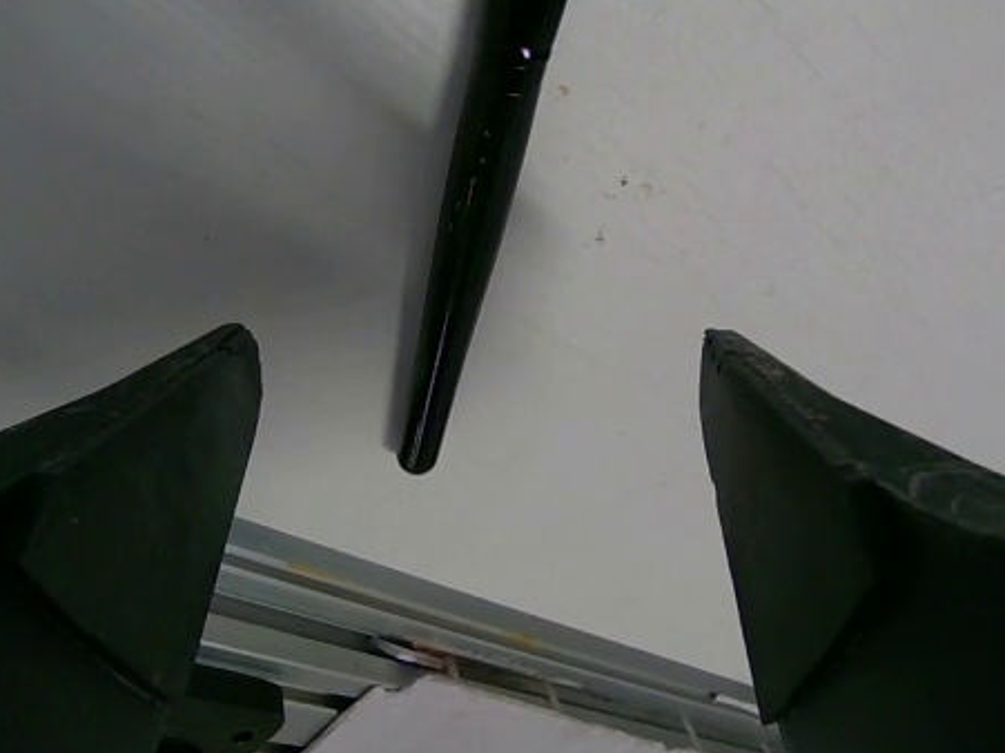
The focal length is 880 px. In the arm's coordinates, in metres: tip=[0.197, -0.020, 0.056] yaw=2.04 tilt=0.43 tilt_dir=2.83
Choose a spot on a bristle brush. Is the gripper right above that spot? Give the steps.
Bristle brush: pixel (491, 130)
Spot straight below the gripper: (414, 207)
Gap right in the picture ≈ 0.015 m
Gap up in the picture ≈ 0.020 m
Picture right, in the arm's axes = (cos(yaw), sin(yaw)) = (cos(2.04), sin(2.04)) = (-0.452, 0.892)
Picture up, in the arm's axes = (-sin(yaw), cos(yaw)) = (-0.892, -0.452)
Move = gap right · picture right + gap up · picture up = 0.015 · (-0.452, 0.892) + 0.020 · (-0.892, -0.452) = (-0.025, 0.004) m
Target = tip + move = (0.197, -0.020) + (-0.025, 0.004) = (0.172, -0.016) m
Length of the move = √((-0.025)² + 0.004²) = 0.025 m
Lined up (within 0.02 m)? 0.025 ≥ 0.02, so no
